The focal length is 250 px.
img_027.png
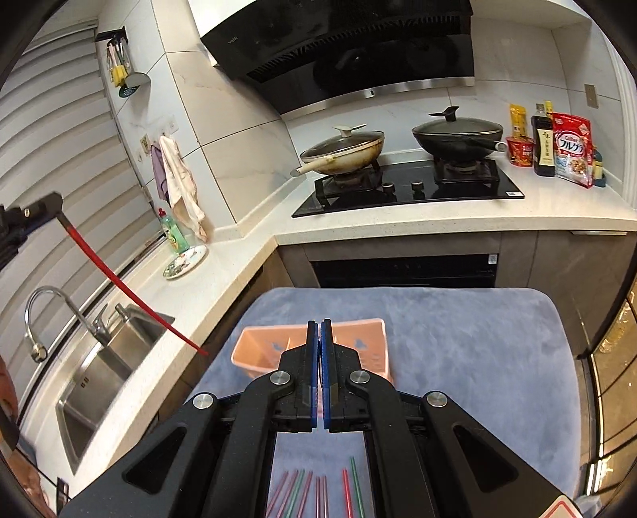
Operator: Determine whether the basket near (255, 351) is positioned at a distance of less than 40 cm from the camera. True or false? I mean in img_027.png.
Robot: true
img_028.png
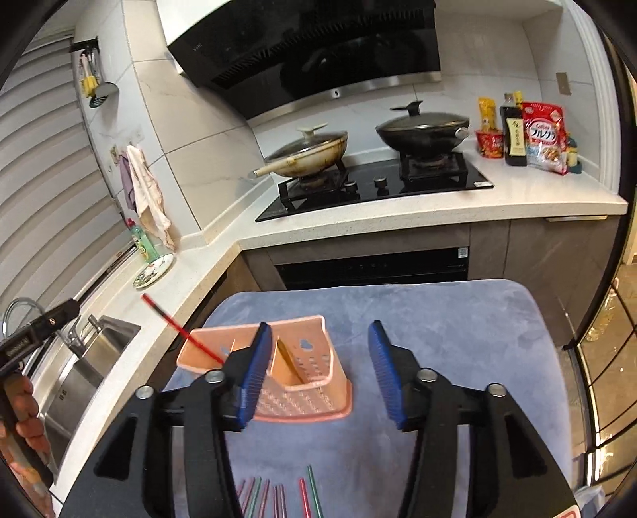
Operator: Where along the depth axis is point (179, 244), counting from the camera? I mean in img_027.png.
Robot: 93.3 cm
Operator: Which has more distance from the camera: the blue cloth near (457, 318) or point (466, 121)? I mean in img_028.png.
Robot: point (466, 121)
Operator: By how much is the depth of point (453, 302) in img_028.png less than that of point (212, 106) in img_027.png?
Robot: 29.0 cm
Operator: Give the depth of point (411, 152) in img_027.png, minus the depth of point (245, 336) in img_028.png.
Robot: 67.4 cm
